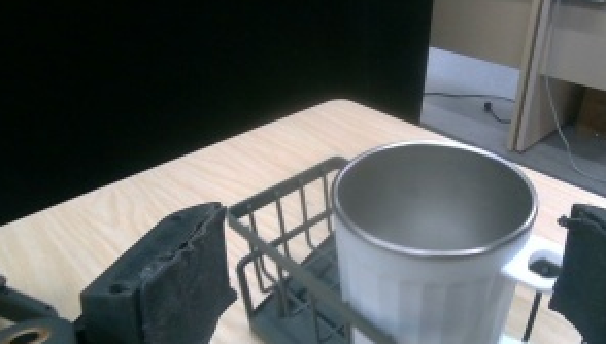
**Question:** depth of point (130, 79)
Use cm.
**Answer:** Close to 81.5 centimetres.

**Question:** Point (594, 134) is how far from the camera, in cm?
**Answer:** About 183.9 centimetres from the camera.

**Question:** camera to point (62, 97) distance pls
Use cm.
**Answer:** Approximately 75.5 centimetres.

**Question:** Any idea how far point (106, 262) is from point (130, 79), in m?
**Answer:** Estimated: 0.490 metres.

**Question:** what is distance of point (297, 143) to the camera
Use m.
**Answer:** 0.565 metres or so.

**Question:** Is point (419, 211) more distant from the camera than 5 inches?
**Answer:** yep

